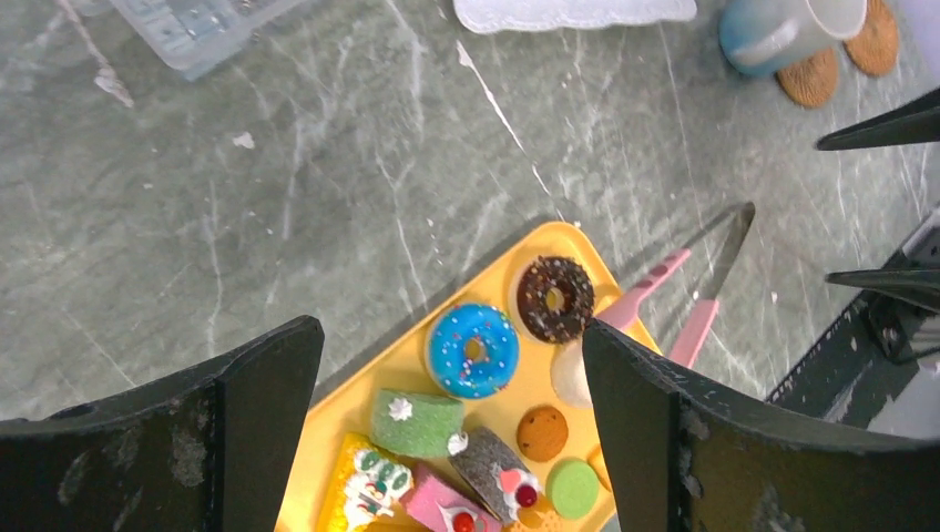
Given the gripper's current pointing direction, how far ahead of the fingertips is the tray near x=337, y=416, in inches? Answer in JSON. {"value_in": 1.7}
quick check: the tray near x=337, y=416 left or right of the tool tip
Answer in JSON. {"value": "left"}
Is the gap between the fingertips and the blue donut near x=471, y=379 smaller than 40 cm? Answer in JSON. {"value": true}
